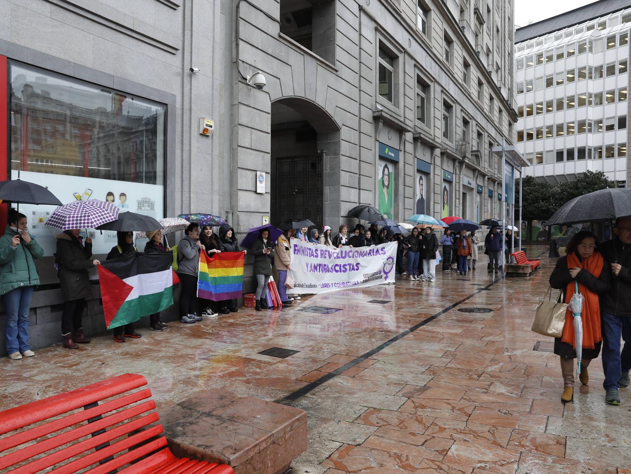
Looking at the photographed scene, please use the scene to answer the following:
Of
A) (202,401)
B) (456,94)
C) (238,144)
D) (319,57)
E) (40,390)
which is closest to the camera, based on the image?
(202,401)

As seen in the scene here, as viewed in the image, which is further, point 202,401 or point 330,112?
point 330,112

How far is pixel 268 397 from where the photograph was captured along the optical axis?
16.2 ft

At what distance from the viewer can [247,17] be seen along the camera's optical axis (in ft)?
37.2

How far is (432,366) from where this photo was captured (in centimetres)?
616

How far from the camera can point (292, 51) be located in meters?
13.0

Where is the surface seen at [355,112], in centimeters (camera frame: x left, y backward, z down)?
(-133, -1650, -414)

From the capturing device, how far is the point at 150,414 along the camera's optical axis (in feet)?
8.73

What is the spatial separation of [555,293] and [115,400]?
1322 cm

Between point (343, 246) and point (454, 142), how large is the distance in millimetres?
16542

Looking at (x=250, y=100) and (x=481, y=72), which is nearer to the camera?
(x=250, y=100)

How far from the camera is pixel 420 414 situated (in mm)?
4555

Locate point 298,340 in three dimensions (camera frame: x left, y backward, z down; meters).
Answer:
(0.26, -7.51, 1.57)

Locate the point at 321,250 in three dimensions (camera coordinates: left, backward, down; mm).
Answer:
(-150, -12487, 341)

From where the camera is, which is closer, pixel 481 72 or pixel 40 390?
pixel 40 390

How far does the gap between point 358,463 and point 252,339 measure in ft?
13.6

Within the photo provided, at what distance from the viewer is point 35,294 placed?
270 inches

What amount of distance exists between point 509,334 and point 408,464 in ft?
17.0

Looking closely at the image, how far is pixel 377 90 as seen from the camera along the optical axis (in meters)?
18.0

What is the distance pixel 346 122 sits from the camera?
1587 centimetres

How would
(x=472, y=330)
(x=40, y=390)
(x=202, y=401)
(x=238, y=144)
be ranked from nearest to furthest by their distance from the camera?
(x=202, y=401)
(x=40, y=390)
(x=472, y=330)
(x=238, y=144)

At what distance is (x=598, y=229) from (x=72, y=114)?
776 centimetres

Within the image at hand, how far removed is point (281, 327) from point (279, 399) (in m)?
3.57
